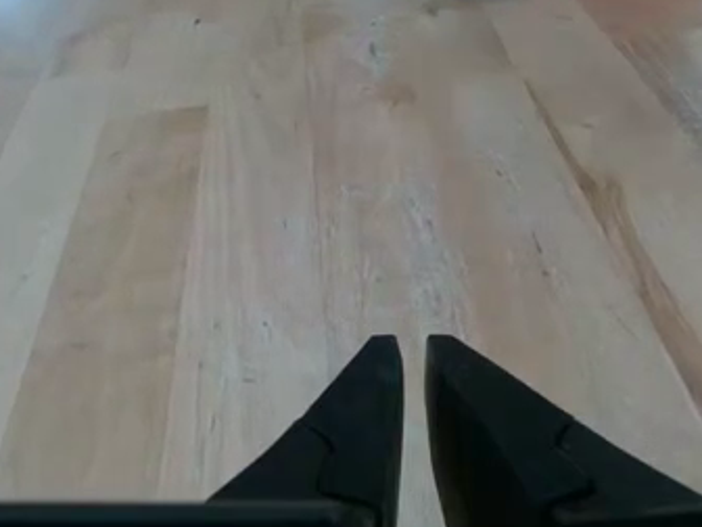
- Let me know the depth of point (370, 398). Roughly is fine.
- About 0.08 m.
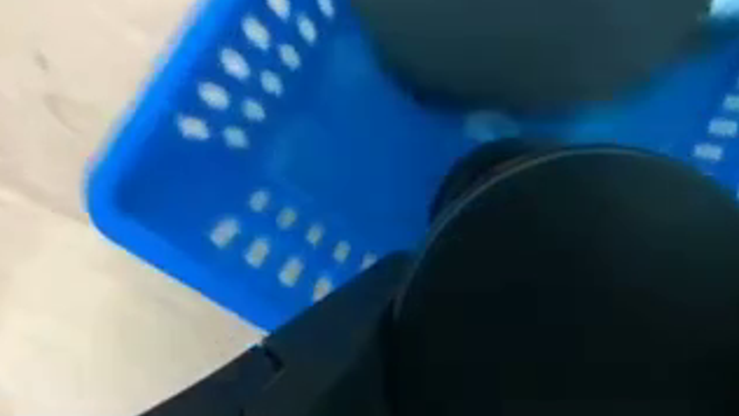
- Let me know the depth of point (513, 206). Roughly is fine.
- About 0.08 m.
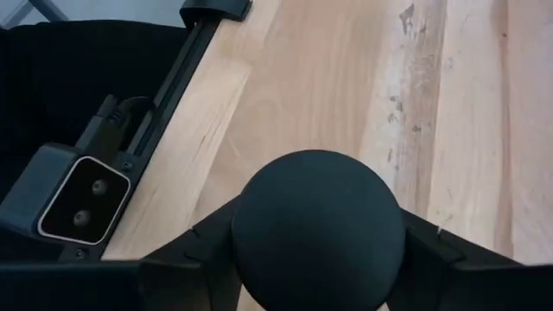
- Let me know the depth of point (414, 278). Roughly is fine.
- About 0.07 m.
